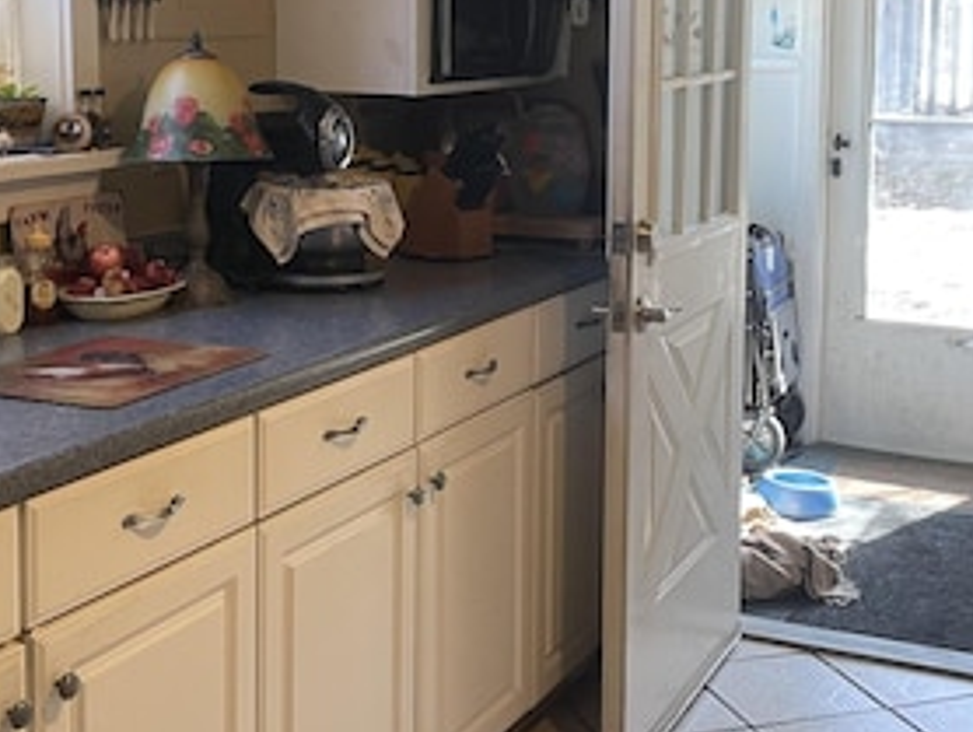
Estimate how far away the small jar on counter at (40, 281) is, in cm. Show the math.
Edge pixels: (32, 227), (47, 321)
Actual span ≈ 14.6 cm
Span in pixels = √((47 − 32)² + (321 − 227)²) = 95 px
Focal length ≈ 1650 px
Depth = focal length × actual span / span in pixels = 1650 × 14.6 / 95 = 253.6 cm
